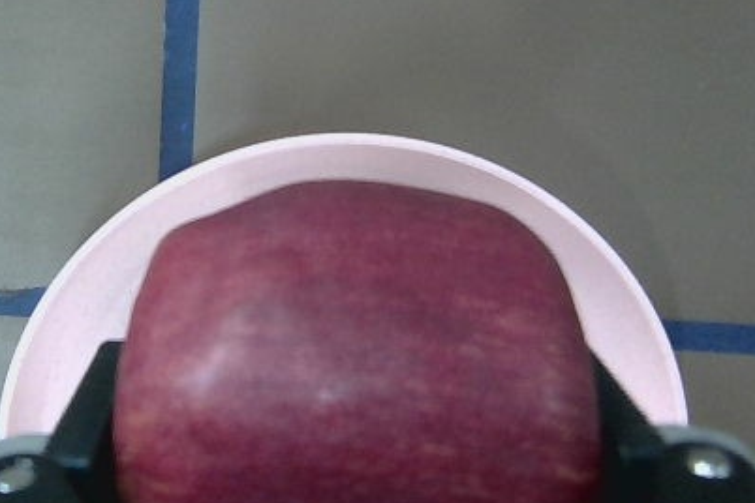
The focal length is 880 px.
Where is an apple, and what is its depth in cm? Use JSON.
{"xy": [357, 402], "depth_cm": 11.2}
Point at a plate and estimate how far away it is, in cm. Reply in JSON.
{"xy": [81, 310], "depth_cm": 25.0}
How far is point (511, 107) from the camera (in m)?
0.260
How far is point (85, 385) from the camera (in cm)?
13.3
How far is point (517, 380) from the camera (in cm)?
11.5
